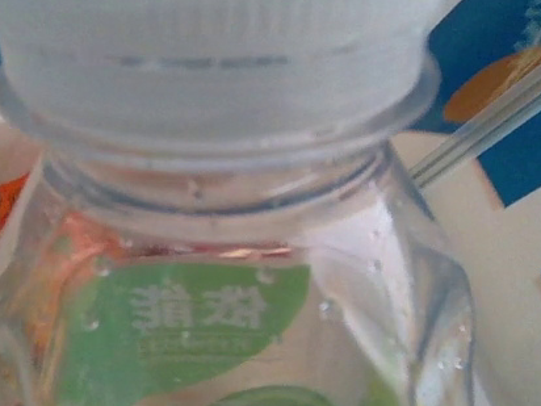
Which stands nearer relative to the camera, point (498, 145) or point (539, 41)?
point (539, 41)

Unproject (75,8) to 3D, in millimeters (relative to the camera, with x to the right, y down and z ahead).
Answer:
(-69, -69, 180)

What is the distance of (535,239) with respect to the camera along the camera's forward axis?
80.2 centimetres

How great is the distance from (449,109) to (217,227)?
2.217ft

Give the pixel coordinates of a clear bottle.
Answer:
(219, 354)

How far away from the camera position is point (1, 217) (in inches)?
9.00

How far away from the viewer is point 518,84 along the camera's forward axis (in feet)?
2.604

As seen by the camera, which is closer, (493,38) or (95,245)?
(95,245)

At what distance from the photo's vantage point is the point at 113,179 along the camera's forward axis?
18.9 centimetres

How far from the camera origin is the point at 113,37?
0.597 ft

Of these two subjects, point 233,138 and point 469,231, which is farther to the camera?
point 469,231

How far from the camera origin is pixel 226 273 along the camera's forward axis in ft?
0.561

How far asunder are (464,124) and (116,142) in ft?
2.479

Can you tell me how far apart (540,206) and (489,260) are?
114 millimetres

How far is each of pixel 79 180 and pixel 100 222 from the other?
2.1 cm

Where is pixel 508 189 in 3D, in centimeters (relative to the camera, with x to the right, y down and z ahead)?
(36.6, -1.9, 83.6)

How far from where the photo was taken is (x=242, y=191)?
207 millimetres

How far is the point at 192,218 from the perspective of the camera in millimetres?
194
